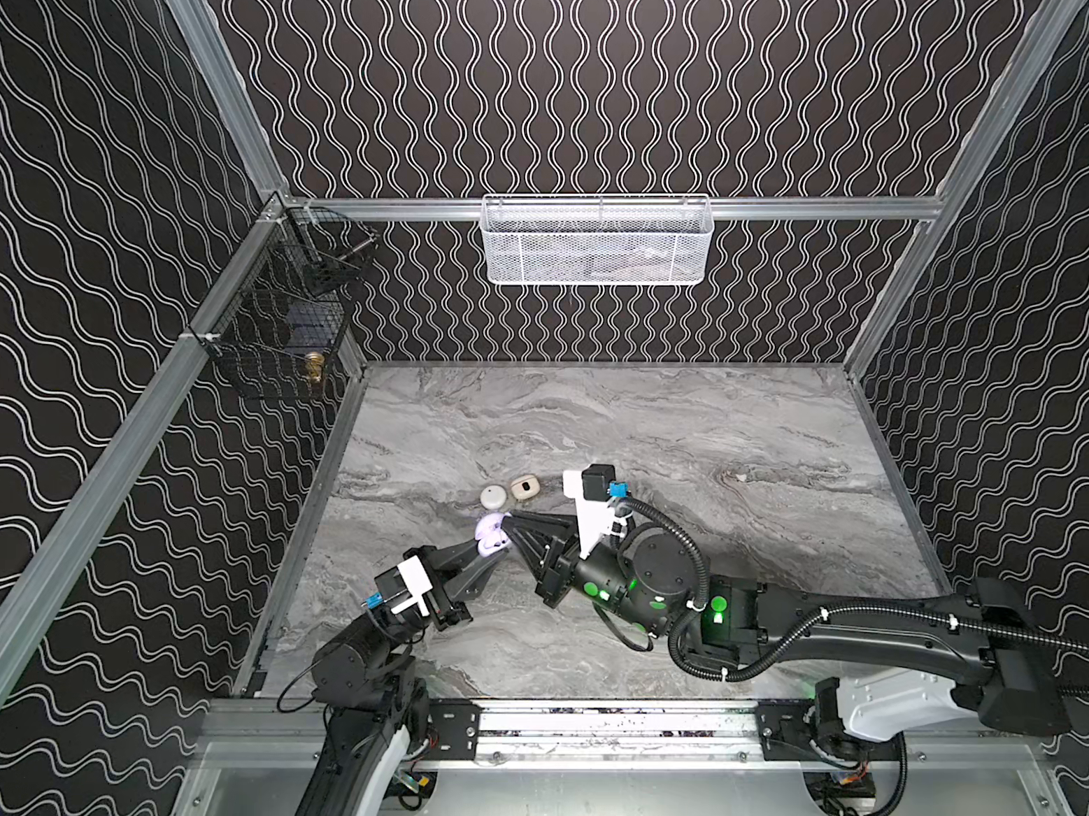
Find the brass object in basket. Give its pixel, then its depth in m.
(314, 359), 0.834 m
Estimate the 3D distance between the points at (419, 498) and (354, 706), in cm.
50.2
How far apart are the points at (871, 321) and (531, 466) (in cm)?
81.4
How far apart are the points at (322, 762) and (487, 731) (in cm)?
28.1
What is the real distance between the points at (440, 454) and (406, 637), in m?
0.508
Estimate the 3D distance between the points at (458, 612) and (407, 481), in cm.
50.4
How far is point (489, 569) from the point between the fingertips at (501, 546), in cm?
3.3
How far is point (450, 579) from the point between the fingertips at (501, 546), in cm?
6.7
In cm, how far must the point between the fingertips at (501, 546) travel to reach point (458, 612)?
8.5
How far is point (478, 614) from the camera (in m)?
0.874
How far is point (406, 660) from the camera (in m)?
0.627
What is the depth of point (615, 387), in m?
1.197
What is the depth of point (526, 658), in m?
0.830
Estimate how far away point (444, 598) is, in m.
0.577
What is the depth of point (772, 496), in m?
1.011
